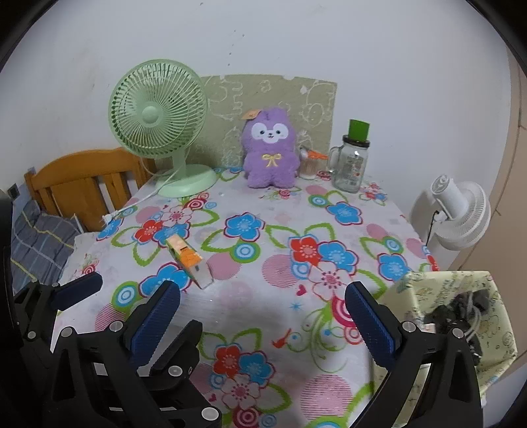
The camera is 0.235 m above the table.
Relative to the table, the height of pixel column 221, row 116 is 0.160 m.
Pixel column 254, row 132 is 0.126 m above the table.
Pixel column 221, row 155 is 0.037 m above the table.
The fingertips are 0.126 m off the table.
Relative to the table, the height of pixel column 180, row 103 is 0.220 m.
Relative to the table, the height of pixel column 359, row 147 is 0.127 m.
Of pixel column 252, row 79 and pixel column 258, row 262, pixel column 252, row 79 is higher.
